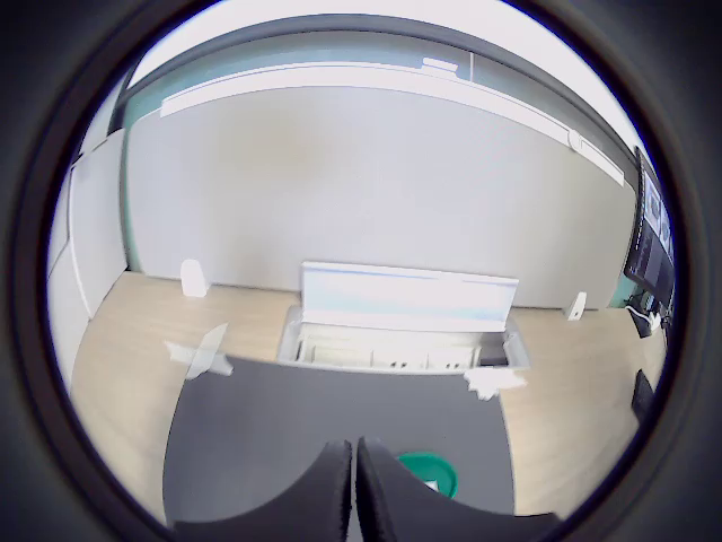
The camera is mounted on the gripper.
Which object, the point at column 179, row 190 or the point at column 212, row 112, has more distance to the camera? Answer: The point at column 179, row 190.
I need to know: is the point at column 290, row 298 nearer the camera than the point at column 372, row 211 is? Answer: No.
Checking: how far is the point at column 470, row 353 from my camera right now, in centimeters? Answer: Approximately 42.4 centimeters.
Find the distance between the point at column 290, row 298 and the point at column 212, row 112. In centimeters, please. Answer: Approximately 30.6 centimeters.
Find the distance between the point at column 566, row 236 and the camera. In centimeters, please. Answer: Approximately 37.9 centimeters.
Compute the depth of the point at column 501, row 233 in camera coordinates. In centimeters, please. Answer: Approximately 38.7 centimeters.
